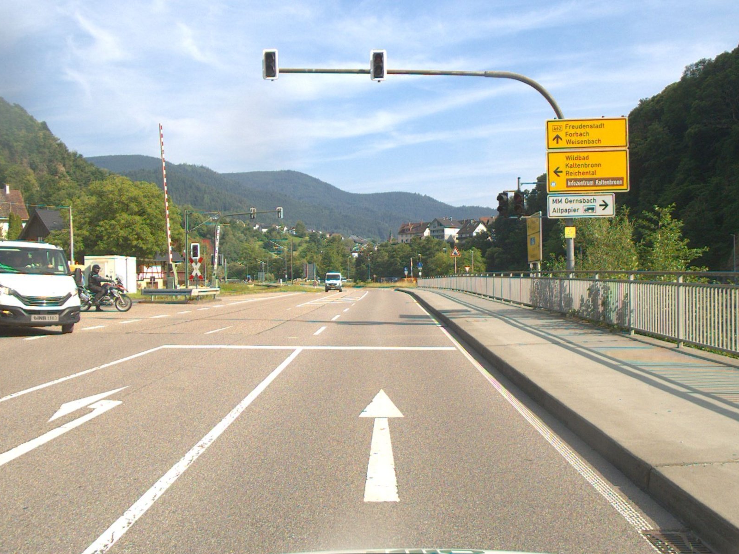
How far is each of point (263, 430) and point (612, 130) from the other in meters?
15.6

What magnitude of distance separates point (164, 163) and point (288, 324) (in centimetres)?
1992

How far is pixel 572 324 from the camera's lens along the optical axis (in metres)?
17.7

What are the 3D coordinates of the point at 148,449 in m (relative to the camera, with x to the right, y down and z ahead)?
(-1.94, 1.45, 6.60)

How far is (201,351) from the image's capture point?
1476 centimetres

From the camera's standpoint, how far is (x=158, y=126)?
3916 centimetres

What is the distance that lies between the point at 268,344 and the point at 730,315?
30.8 ft

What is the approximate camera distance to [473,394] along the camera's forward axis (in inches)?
377

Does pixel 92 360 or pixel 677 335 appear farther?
pixel 92 360

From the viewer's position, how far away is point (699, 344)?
11465 millimetres

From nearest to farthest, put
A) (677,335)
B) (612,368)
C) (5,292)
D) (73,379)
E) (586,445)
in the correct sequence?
(586,445) < (612,368) < (73,379) < (677,335) < (5,292)

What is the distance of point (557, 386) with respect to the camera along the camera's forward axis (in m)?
8.98

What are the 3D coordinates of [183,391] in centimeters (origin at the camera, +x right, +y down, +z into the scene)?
(-245, 144, 986)

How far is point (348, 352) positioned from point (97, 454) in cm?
862

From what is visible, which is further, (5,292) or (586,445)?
(5,292)

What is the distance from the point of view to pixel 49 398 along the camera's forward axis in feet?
30.5

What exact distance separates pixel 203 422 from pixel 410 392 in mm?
2990

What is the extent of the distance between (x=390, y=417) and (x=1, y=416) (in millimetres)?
4188

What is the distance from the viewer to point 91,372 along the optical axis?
38.7 feet

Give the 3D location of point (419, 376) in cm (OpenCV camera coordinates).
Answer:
(75, 143, 1118)

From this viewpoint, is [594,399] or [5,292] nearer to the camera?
[594,399]

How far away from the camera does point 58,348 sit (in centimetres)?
1551

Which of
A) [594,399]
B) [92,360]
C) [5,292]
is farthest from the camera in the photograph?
[5,292]
